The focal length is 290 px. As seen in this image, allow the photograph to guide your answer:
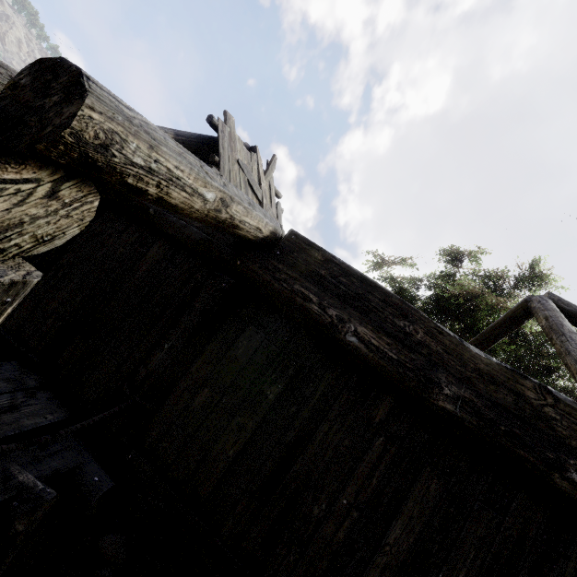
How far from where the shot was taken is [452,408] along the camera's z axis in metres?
2.64

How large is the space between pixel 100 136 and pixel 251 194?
24.7ft

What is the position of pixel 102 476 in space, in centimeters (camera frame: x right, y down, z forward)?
(-178, 180, 282)

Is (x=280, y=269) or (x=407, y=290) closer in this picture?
(x=280, y=269)

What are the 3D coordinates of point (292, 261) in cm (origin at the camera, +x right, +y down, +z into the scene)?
(5, -30, 328)

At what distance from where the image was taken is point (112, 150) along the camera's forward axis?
52.1 inches

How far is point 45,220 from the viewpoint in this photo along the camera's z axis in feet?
4.84

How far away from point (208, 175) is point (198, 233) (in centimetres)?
151

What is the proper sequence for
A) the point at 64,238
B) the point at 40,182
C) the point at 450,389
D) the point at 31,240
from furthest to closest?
the point at 450,389 → the point at 64,238 → the point at 31,240 → the point at 40,182

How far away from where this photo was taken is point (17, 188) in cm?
130

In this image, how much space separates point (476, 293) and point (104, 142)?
43.3 feet

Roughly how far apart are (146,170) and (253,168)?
26.0 ft

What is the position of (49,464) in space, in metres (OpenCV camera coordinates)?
(-2.12, 1.56, 2.62)

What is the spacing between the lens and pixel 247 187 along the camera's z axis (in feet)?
26.7

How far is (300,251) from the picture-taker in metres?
3.30

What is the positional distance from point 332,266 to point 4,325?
4.15 metres

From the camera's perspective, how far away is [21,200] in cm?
134

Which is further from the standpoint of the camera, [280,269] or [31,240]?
[280,269]

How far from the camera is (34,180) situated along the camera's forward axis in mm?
1337

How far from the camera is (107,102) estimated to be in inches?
49.6

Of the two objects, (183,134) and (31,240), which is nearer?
(31,240)

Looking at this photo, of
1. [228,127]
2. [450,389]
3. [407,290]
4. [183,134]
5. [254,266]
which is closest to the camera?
[450,389]

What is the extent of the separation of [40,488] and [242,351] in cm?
193
